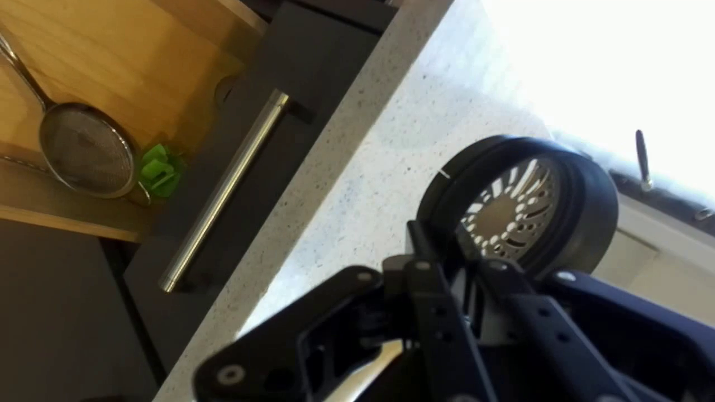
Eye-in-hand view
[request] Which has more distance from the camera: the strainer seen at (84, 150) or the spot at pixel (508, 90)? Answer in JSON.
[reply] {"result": "strainer seen at (84, 150)"}
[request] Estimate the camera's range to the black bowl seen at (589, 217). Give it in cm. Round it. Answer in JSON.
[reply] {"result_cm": 19}
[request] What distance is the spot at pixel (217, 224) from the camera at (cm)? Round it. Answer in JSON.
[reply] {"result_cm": 31}
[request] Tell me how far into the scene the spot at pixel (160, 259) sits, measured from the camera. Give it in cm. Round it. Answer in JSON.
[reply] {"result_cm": 38}
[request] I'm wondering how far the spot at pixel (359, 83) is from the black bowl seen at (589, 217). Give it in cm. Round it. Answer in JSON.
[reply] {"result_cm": 16}
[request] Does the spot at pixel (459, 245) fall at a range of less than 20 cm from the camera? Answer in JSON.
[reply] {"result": true}
